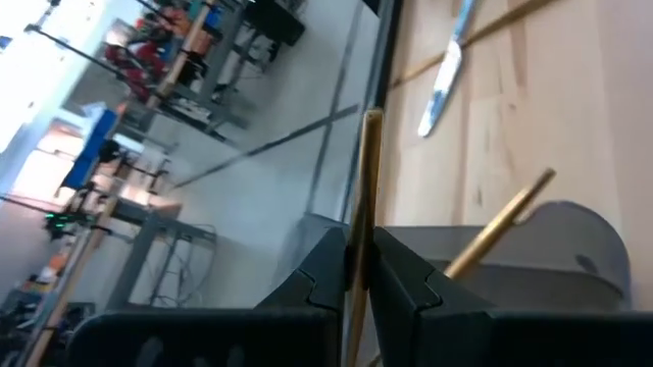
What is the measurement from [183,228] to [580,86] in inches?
119.78

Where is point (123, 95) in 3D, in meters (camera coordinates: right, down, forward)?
(-2.513, -1.121, 4.023)

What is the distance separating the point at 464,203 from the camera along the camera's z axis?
9.61 inches

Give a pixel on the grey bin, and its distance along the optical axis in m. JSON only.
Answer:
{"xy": [571, 254], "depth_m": 0.163}

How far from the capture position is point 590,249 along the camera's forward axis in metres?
0.162

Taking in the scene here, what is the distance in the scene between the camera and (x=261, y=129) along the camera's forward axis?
3.168m

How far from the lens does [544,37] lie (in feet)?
0.821

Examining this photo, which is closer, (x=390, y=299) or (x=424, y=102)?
(x=390, y=299)

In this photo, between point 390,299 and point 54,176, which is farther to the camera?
point 54,176

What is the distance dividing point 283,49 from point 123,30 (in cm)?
178.1

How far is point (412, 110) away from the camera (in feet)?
1.079

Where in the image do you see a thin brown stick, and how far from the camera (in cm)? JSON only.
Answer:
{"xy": [368, 174], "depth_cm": 9.0}

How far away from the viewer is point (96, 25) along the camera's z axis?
3529 mm

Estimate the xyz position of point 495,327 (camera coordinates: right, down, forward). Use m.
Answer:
(0.021, 0.018, 0.041)

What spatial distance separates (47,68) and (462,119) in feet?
15.616

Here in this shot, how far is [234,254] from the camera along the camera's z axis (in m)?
2.517

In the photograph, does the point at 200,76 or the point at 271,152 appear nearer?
the point at 271,152

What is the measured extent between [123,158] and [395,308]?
5.876 metres

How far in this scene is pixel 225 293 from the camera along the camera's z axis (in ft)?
7.739
